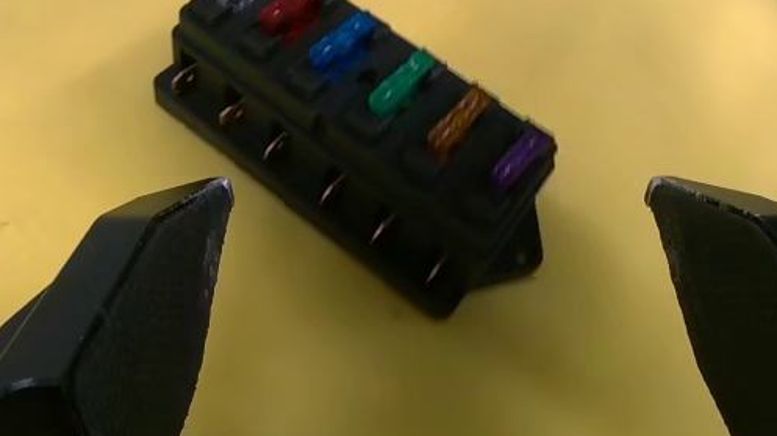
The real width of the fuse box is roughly 4.9cm.
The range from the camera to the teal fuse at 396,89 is 13.7cm.
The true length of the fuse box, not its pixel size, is 10.6cm.
